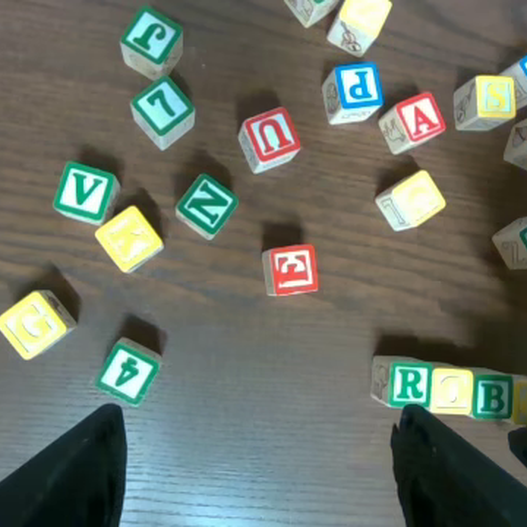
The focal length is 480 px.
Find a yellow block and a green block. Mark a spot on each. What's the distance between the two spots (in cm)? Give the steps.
Yellow block: pixel (131, 242), depth ≈ 29.0 cm
Green block: pixel (205, 207), depth ≈ 29.8 cm
Gap in the image plane ≈ 5.0 cm
Depth gap = 29.8 - 29.0 = 0.8 cm
Distance = sqrt(gap in the image plane^2 + depth gap^2) = sqrt(5.0^2 + 0.8^2) = 5.1 cm
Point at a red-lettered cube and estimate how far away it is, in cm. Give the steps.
Position in the image: (290, 265)
Opposite edges: (265, 273), (316, 267)
Apparent size = sqrt((316 - 265)^2 + (273 - 267)^2) = 51 px
Actual size ≈ 3.3 cm
Distance = focal length * actual size / apparent size = 480 * 3.3 / 51 = 31.1 cm
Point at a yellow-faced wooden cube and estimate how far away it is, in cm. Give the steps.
Position in the image: (34, 324)
Opposite edges: (18, 301), (53, 345)
Apparent size = sqrt((53 - 18)^2 + (345 - 301)^2) = 56 px
Actual size ≈ 3.2 cm
Distance = focal length * actual size / apparent size = 480 * 3.2 / 56 = 27.4 cm
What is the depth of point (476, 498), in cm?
6.1
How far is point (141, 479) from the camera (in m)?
0.313
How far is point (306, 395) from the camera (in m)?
0.333
